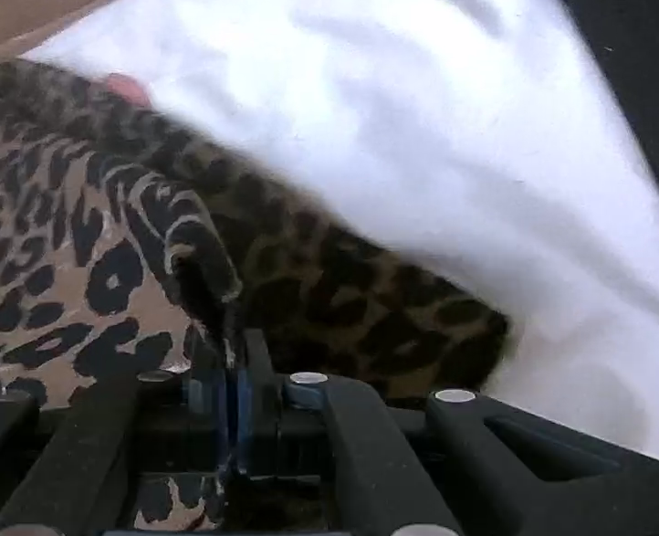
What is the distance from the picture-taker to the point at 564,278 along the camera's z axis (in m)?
0.188

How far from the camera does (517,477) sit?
7.1 cm

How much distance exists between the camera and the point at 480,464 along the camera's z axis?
7.5cm

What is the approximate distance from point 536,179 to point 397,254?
5.1 centimetres

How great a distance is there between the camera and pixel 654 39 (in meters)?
0.190

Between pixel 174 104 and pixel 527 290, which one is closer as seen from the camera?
pixel 527 290

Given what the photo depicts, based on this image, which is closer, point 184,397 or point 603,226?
point 184,397

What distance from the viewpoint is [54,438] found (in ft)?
0.242

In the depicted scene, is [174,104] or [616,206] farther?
[174,104]

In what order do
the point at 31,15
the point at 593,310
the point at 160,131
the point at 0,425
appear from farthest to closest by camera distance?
1. the point at 31,15
2. the point at 160,131
3. the point at 593,310
4. the point at 0,425

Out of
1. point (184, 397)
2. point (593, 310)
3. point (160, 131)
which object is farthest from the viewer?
point (160, 131)

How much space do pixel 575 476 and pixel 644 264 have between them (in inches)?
4.78

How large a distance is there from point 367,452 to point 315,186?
17.4cm

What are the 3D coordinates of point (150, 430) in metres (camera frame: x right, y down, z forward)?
(-0.024, 0.023, 0.089)

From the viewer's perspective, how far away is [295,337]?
0.214 metres

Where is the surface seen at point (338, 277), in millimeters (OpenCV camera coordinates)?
(3, 3, 216)

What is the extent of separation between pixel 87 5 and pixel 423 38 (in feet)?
0.815

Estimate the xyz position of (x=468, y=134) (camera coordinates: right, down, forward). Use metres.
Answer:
(0.048, -0.044, 0.223)

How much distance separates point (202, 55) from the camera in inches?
11.53

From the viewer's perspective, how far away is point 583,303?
0.597 feet

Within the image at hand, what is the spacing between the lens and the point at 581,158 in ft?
0.656

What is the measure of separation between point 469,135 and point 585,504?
0.174 m

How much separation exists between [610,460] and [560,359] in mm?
111
